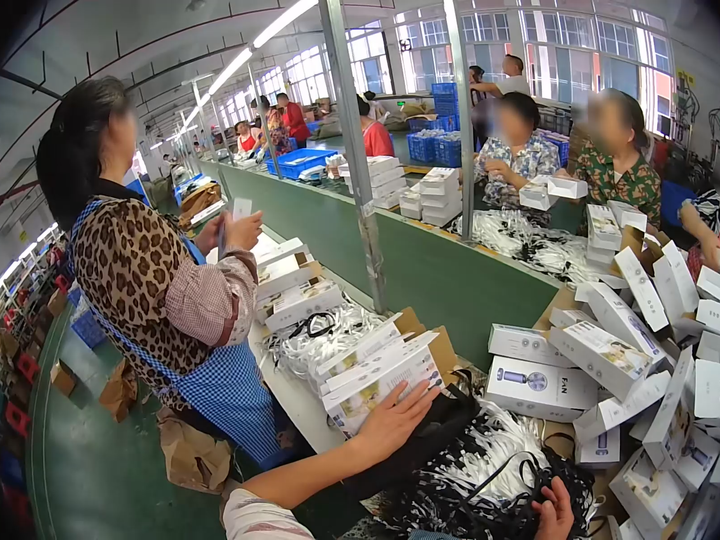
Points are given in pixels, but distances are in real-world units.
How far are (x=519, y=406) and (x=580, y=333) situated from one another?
0.18m

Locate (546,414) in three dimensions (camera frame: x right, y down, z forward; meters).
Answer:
(0.375, 0.290, 0.407)

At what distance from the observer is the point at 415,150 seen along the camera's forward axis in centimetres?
509.3

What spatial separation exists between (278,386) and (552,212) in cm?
222.7

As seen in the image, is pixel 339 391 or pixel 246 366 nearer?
pixel 339 391

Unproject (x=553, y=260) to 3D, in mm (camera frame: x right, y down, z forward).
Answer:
(658, -38, 778)

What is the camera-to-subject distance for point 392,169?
134.9 centimetres

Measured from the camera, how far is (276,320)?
0.72 metres

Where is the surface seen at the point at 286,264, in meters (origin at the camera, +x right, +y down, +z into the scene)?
(-0.239, -0.020, 0.887)

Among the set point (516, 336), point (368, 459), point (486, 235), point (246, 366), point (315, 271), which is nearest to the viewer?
point (368, 459)

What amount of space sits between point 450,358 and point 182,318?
479mm

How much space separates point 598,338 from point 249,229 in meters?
0.78

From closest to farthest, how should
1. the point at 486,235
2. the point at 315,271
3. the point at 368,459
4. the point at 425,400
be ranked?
the point at 368,459, the point at 425,400, the point at 315,271, the point at 486,235

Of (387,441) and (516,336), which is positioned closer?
(387,441)

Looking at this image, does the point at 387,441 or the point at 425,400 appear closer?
the point at 387,441

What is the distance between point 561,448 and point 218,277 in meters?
0.70

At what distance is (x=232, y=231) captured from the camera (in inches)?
22.80

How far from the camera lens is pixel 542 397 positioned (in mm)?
412

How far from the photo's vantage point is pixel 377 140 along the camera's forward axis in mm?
1752

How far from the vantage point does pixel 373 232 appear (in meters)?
0.61

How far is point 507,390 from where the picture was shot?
444 millimetres

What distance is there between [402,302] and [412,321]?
58.3cm

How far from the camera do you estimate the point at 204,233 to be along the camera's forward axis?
0.64 meters
